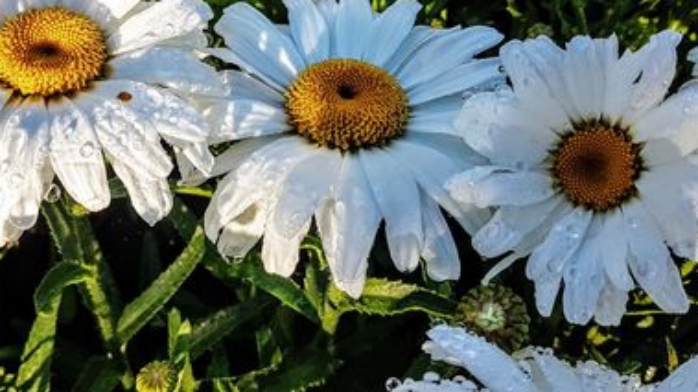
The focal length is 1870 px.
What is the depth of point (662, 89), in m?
0.407
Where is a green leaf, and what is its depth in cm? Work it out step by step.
Location: (383, 300)
Opposite edges: (328, 306), (446, 297)
Apparent span = √((446 - 328)² + (306 - 297)²) = 118 px
Physical span ≈ 2.7 cm
Depth = focal length × physical span / apparent span = 1870 × 2.7 / 118 = 42.8 cm
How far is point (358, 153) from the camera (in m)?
0.423
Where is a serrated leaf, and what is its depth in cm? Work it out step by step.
Location: (46, 324)
Opposite edges: (26, 389), (67, 262)
Apparent span = √((67 - 26)² + (389 - 262)²) = 133 px
Physical span ≈ 3.2 cm
Depth = focal length × physical span / apparent span = 1870 × 3.2 / 133 = 45.0 cm
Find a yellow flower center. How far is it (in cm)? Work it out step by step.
Location: (347, 105)
Opposite edges: (286, 100), (407, 111)
Apparent span = √((407 - 286)² + (111 - 100)²) = 121 px
Physical span ≈ 2.8 cm
Depth = focal length × physical span / apparent span = 1870 × 2.8 / 121 = 43.3 cm
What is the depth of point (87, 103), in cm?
41.0
